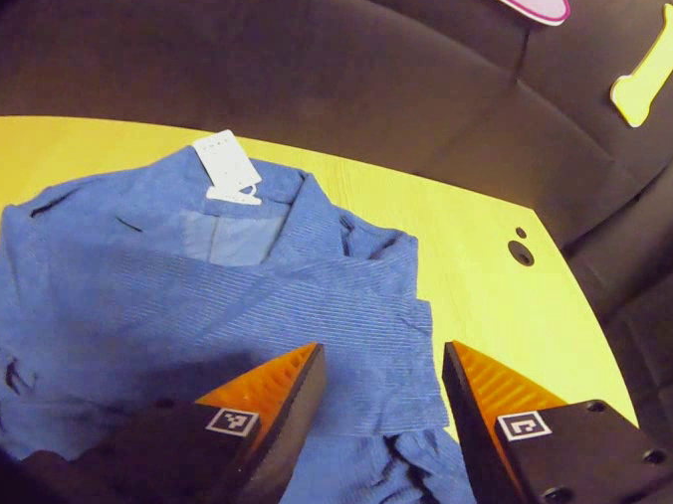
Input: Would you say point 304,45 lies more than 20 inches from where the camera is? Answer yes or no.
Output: no
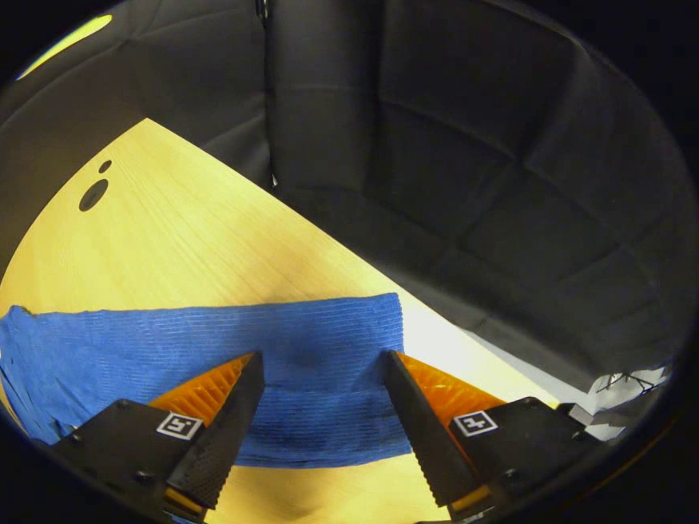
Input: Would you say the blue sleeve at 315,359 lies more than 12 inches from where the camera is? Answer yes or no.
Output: no
